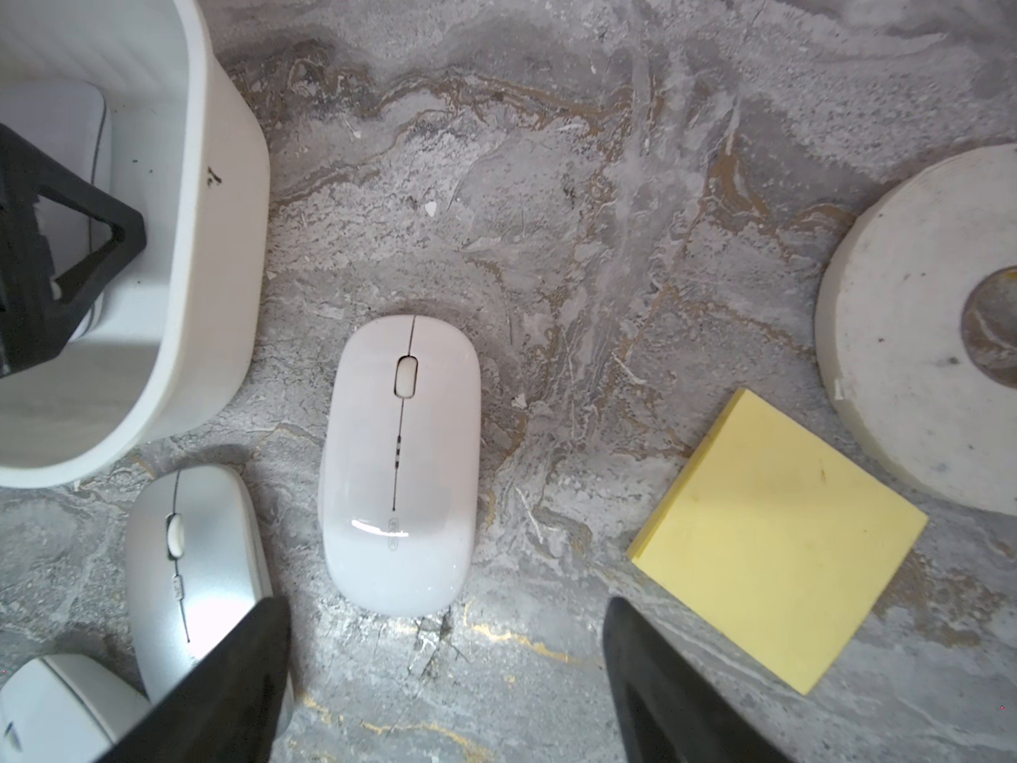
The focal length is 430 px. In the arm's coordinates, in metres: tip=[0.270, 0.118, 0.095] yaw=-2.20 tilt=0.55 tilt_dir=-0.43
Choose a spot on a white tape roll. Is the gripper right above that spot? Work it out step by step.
White tape roll: at (950, 330)
Spot straight below the gripper: (470, 537)
Offset right in the image ≈ 0.173 m
Offset up in the image ≈ 0.072 m
Image right, in the arm's axes = (cos(yaw), sin(yaw)) = (cos(-2.20), sin(-2.20)) = (-0.589, -0.808)
Image up, in the arm's axes = (-sin(yaw), cos(yaw)) = (0.808, -0.589)
Move = offset right × image right + offset up × image up = 0.173 × (-0.589, -0.808) + 0.072 × (0.808, -0.589) = (-0.044, -0.182) m
New position = tip + move = (0.270, 0.118) + (-0.044, -0.182) = (0.226, -0.064) m
Length of the move = √((-0.044)² + (-0.182)²) = 0.187 m
Lined up (within 0.02 m)? 0.187 ≥ 0.02, so no
